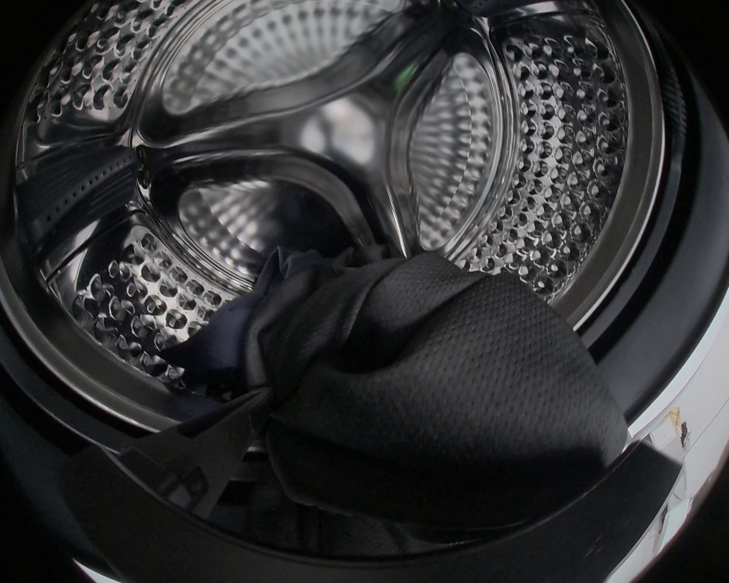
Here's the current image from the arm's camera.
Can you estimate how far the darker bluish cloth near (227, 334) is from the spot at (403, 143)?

24.1 cm

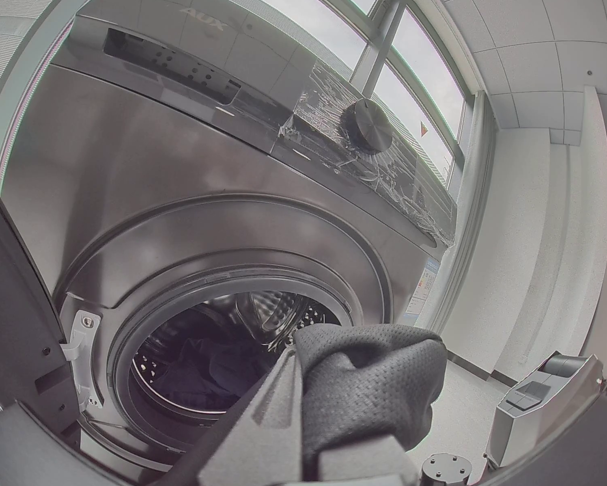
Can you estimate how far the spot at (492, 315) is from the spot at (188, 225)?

252.4 cm

